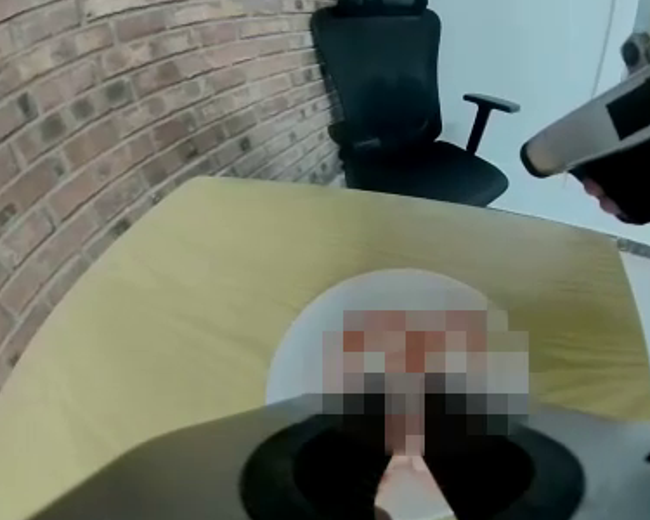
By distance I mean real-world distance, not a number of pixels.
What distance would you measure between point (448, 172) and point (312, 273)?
0.800m

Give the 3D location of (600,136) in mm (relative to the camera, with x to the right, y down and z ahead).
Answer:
(126, -61, 71)

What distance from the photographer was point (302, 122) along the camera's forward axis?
2.909 ft

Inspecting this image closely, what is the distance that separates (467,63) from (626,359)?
1.281 meters

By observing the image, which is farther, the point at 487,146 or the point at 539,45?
the point at 487,146

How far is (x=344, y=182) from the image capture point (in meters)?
1.241

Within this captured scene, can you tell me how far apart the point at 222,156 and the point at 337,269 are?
612 millimetres

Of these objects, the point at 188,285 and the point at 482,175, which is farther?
the point at 482,175

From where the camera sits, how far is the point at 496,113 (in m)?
0.912

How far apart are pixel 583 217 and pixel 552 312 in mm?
1407

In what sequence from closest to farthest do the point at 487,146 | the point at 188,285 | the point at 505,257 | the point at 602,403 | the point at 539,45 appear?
the point at 602,403 < the point at 505,257 < the point at 188,285 < the point at 539,45 < the point at 487,146

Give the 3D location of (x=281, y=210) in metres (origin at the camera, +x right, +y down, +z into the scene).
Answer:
(-0.050, -0.056, 0.303)

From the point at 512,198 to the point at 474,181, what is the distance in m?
0.587

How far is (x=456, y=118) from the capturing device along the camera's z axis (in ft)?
3.374

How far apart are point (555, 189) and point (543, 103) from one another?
1.460 feet

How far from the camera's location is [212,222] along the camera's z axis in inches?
12.73

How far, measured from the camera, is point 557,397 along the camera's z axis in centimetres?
10.2

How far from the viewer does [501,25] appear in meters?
0.677

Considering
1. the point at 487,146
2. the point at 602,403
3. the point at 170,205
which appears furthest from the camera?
the point at 487,146

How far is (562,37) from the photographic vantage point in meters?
0.553

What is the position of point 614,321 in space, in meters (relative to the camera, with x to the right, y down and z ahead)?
(0.201, 0.049, 0.111)

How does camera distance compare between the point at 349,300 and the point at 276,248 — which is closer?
the point at 349,300

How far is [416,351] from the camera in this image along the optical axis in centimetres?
14.7
